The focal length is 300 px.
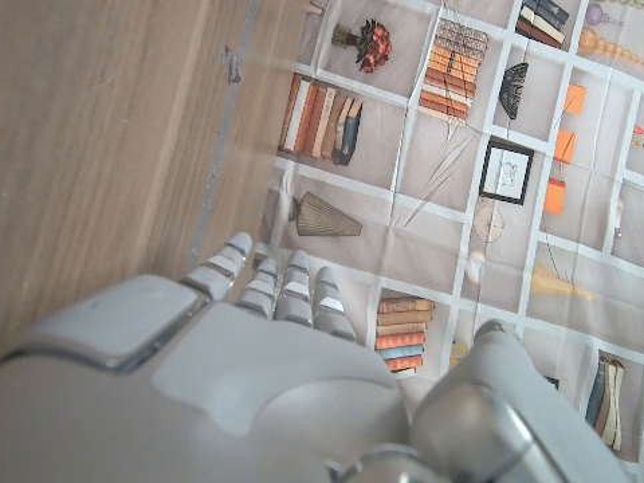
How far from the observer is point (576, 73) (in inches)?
23.41

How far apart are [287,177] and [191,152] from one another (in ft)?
1.116

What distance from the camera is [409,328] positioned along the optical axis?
0.545 meters

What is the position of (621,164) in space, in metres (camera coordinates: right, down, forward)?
(0.618, -0.146, 0.587)

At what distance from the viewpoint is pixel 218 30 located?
221mm

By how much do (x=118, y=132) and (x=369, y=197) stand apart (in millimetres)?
456

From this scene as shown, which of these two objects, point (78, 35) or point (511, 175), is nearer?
point (78, 35)

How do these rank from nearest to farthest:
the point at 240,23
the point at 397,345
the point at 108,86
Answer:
the point at 108,86, the point at 240,23, the point at 397,345

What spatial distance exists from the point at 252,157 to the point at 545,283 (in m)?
0.584

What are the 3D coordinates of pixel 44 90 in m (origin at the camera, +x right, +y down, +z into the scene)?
(-0.090, -0.045, 0.104)

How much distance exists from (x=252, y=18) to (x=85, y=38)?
211 millimetres

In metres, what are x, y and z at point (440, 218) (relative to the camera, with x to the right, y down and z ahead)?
(0.229, -0.041, 0.562)

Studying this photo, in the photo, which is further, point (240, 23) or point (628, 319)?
point (628, 319)

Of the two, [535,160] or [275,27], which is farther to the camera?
[535,160]

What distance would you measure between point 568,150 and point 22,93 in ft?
2.543

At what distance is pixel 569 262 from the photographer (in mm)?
569

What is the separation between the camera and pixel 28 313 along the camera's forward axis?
4.43 inches

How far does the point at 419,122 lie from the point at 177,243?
503mm

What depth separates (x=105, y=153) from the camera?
135mm

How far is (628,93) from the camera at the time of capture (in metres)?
0.597

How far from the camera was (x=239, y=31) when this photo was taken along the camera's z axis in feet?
0.857

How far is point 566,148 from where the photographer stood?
58.4 cm

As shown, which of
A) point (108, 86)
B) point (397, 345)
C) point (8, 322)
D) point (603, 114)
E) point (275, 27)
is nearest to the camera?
point (8, 322)
